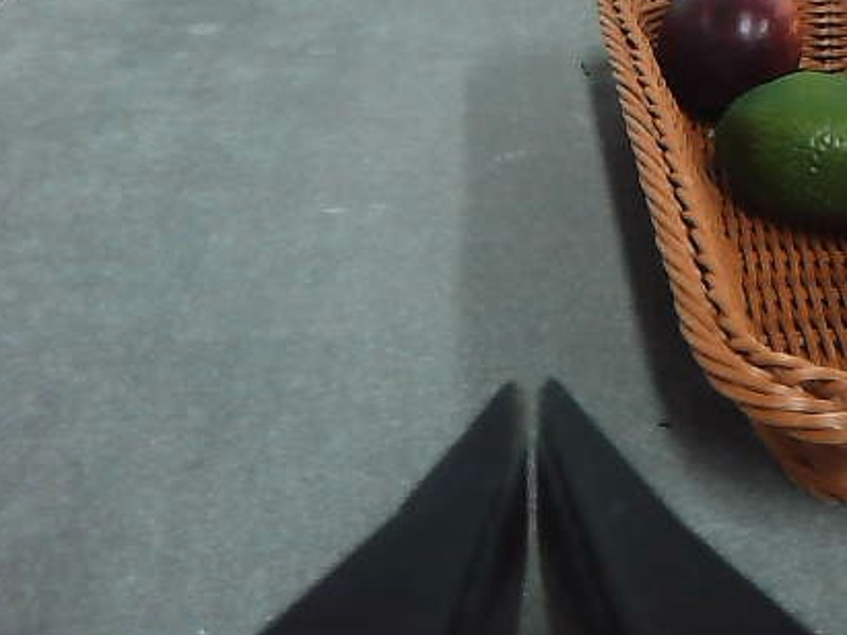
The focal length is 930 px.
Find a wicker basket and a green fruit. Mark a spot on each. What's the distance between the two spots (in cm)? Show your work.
Wicker basket: at (812, 328), depth ≈ 29.7 cm
Green fruit: at (831, 151), depth ≈ 31.0 cm
Offset in the image plane ≈ 5.8 cm
Depth offset = 31.0 - 29.7 = 1.3 cm
Total distance = √(offset in the image plane² + depth offset²) = √(5.8² + 1.3²) = 5.9 cm
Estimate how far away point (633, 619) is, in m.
0.07
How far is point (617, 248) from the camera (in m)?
0.35
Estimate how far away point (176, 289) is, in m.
0.33
